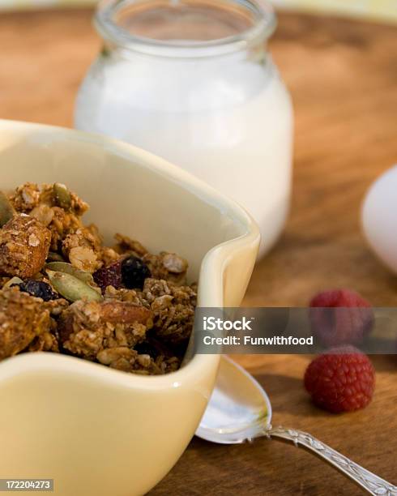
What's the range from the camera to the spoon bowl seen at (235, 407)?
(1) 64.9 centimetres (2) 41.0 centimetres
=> (2)
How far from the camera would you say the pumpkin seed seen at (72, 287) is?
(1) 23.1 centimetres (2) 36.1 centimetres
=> (2)
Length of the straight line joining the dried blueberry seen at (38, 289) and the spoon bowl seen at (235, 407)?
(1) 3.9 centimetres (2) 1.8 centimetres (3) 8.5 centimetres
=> (3)
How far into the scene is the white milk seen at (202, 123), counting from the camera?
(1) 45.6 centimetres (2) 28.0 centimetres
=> (1)
